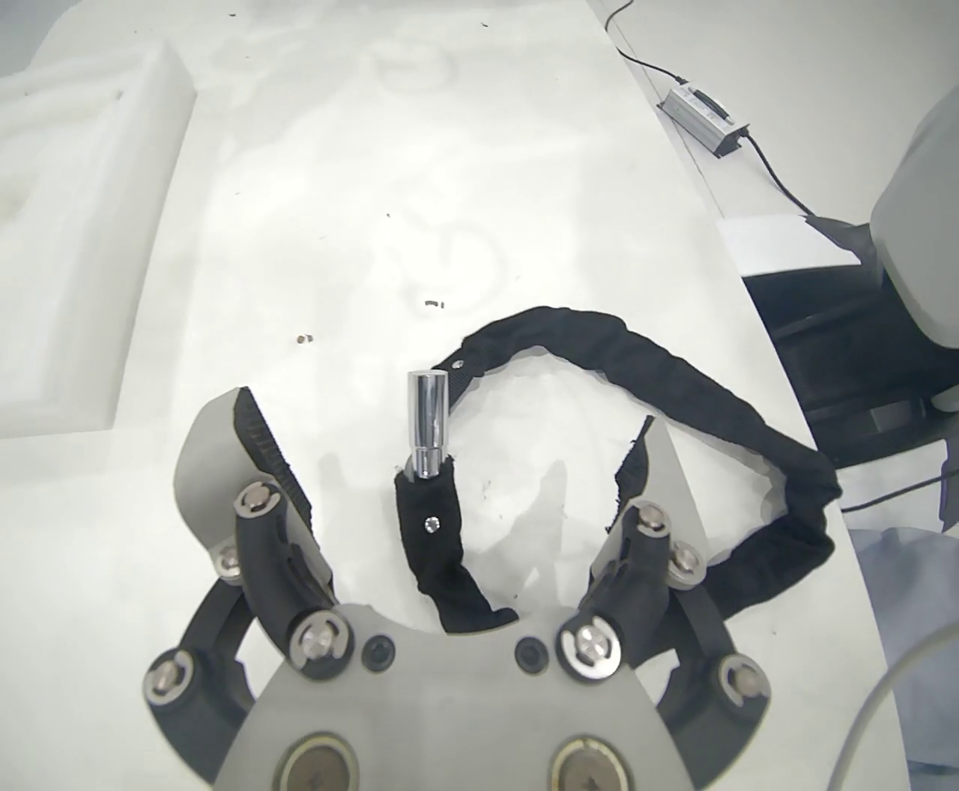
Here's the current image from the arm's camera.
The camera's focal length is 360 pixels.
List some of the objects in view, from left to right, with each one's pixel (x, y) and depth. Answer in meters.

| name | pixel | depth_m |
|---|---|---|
| silver power adapter | [709, 121] | 1.071 |
| black chain bike lock | [778, 556] | 0.160 |

